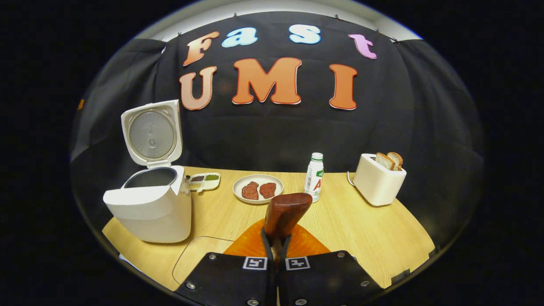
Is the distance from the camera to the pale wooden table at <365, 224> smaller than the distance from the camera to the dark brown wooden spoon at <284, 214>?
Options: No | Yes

No

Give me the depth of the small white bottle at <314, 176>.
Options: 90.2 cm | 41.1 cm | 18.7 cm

41.1 cm

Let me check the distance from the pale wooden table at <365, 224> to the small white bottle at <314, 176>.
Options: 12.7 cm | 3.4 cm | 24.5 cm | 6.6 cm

24.5 cm

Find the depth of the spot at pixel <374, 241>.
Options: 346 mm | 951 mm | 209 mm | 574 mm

209 mm

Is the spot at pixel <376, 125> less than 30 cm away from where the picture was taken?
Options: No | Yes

No

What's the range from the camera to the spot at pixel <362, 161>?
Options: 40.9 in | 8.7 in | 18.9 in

18.9 in

